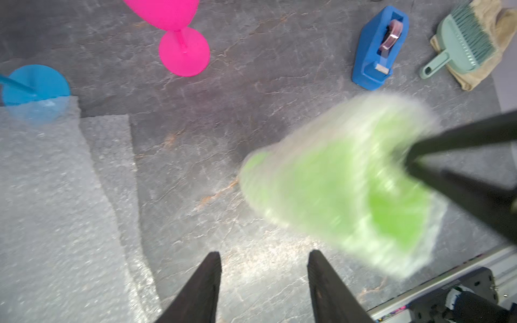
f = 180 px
sideways offset the blue tape dispenser at pixel 385,31 vs gripper -> 21 cm right
The blue tape dispenser at pixel 385,31 - up or down from the gripper axis in the wrist image? -> up
Along the gripper's pointing direction, how far is the fingertip plane from the blue tape dispenser at pixel 385,31? -> 30 cm
